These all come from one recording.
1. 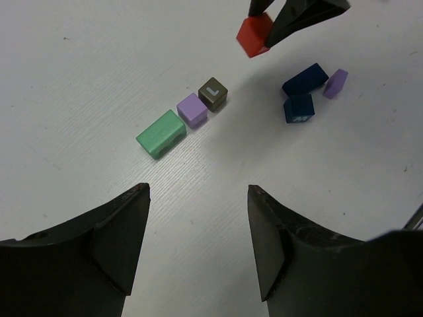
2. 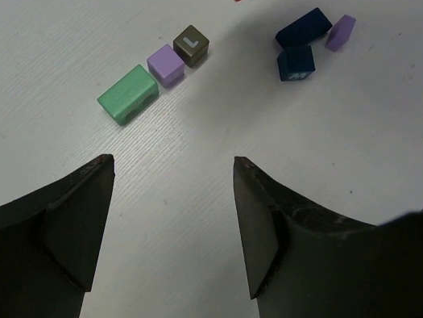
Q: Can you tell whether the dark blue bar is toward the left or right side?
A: right
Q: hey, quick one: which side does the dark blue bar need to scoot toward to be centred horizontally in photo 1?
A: left
